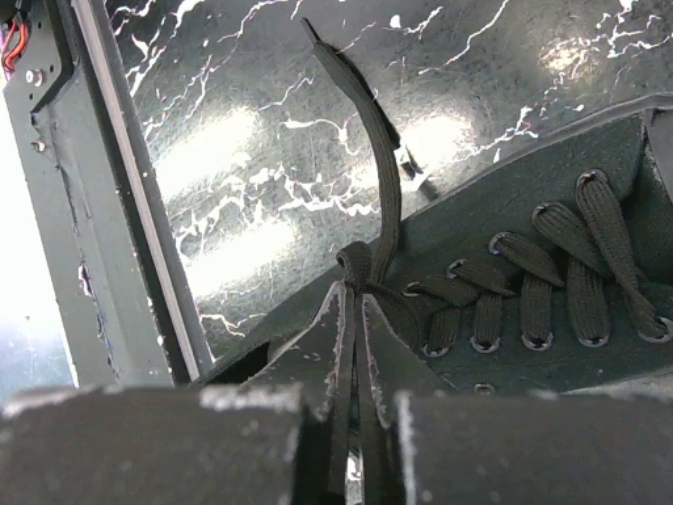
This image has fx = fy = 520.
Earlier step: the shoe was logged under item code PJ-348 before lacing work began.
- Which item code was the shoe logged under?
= The shoe was logged under item code PJ-348.
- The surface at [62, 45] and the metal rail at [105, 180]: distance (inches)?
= 4.5
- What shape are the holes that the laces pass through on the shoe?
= The lace holes are round.
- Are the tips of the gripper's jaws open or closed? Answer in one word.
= Closed
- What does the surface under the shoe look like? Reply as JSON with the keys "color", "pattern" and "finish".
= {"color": "black", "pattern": "white marble-like veins", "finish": "glossy"}
